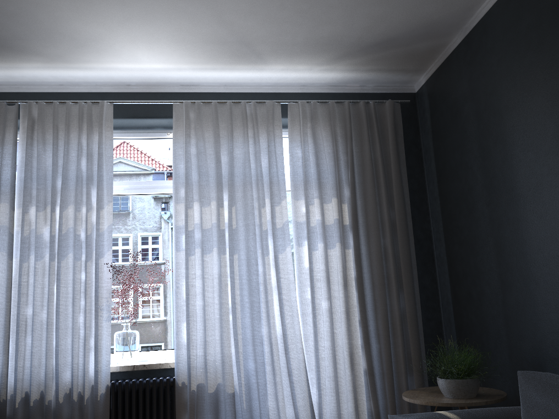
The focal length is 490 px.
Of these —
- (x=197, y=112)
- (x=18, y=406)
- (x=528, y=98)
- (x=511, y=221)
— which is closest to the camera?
(x=528, y=98)

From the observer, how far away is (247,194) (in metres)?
3.64

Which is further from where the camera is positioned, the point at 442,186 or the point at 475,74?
the point at 442,186

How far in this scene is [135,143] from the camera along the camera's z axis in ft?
13.3

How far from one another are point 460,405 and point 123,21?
3024 mm

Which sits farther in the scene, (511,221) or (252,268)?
(252,268)

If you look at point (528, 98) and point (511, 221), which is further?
point (511, 221)

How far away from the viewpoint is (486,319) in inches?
127

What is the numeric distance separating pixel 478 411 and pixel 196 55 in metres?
2.89

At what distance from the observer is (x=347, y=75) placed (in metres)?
3.98

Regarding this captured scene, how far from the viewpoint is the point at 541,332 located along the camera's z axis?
2.67m

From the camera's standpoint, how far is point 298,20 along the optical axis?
3189 millimetres

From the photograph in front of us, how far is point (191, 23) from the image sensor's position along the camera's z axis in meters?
3.16

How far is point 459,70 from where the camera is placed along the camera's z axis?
350 centimetres

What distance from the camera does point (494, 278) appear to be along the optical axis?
10.2 feet

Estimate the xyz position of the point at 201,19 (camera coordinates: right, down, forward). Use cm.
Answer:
(-50, -121, 312)

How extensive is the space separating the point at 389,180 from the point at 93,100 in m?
2.36

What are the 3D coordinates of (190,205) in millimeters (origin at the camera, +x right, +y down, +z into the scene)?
(-651, -26, 3574)

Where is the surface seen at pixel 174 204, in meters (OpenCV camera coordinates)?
(-0.78, -0.03, 3.61)

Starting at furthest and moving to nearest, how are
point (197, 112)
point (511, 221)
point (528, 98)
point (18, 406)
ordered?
1. point (197, 112)
2. point (18, 406)
3. point (511, 221)
4. point (528, 98)

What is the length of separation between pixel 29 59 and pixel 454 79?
3045mm

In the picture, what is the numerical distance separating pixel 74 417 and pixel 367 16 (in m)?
3.25

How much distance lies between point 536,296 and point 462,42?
71.3 inches
